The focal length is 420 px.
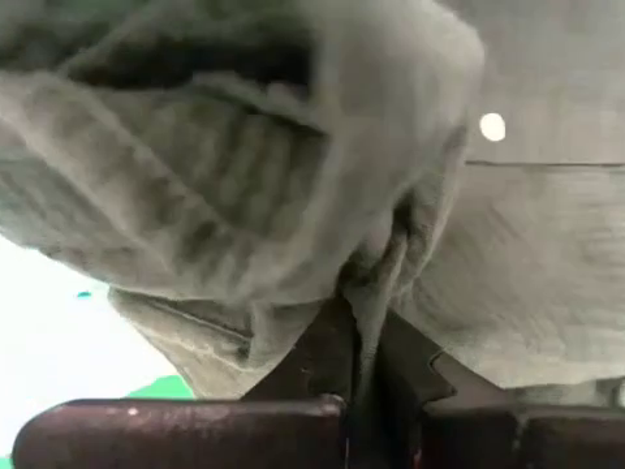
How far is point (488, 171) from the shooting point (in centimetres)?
15.5

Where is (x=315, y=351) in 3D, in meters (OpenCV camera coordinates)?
(0.000, 0.020, 0.072)

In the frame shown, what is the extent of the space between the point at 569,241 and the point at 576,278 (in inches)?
0.54

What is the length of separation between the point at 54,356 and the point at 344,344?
162mm

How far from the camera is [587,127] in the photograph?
16.4 centimetres

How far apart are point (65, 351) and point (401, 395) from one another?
171mm

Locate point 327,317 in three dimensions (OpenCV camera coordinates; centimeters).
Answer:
(0.3, 1.7, 8.8)

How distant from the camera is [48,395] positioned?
178 millimetres

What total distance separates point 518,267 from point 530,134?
0.165 ft

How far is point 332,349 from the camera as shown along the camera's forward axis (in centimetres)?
7.3

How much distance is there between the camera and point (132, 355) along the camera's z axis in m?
0.185

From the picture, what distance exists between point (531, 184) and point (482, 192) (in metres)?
0.021

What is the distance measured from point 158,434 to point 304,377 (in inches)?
1.20

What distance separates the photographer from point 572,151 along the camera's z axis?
162mm

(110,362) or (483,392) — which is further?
(110,362)

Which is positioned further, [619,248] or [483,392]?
[619,248]

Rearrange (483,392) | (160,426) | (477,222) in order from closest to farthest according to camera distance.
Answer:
(160,426) → (483,392) → (477,222)

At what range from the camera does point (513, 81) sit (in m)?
0.160

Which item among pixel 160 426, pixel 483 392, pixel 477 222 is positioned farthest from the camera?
pixel 477 222

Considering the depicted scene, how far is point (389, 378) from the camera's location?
0.069 metres

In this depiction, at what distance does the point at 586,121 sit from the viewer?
16.5cm

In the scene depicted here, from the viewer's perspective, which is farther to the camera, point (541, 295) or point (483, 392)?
point (541, 295)

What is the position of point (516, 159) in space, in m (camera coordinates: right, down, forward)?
(0.075, -0.028, 0.158)
